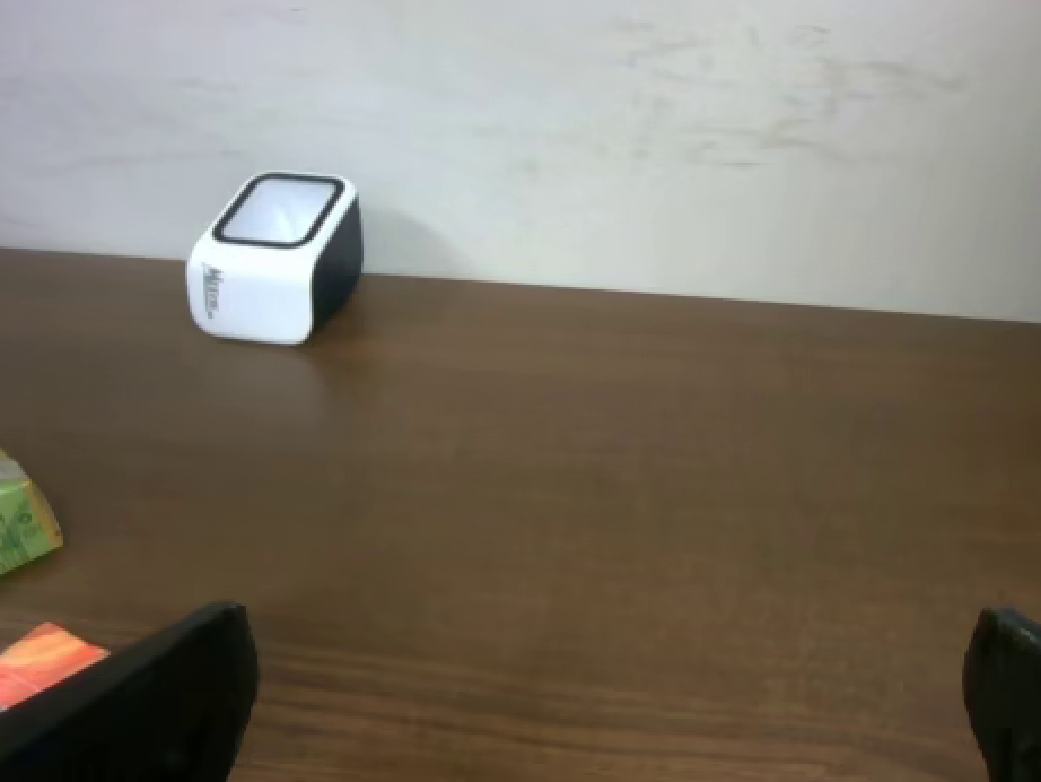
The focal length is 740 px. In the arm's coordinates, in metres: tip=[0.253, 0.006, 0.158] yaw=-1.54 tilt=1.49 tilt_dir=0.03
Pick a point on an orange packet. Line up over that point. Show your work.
Orange packet: pixel (50, 656)
Spot straight below the gripper: below the picture
Offset right in the picture ≈ -0.184 m
Offset up in the picture ≈ 0.103 m
Picture right, in the arm's axes = (cos(yaw), sin(yaw)) = (cos(-1.54), sin(-1.54)) = (0.031, -1.000)
Picture up, in the arm's axes = (-sin(yaw), cos(yaw)) = (1.000, 0.031)
Move = offset right * picture right + offset up * picture up = -0.184 * (0.031, -1.000) + 0.103 * (1.000, 0.031) = (0.097, 0.187) m
Goal = tip + move = (0.253, 0.006) + (0.097, 0.187) = (0.350, 0.193) m
Length of the move = sqrt(0.097^2 + 0.187^2) = 0.211 m
Lined up already (within 0.02 m)? 0.211 >= 0.02, so no
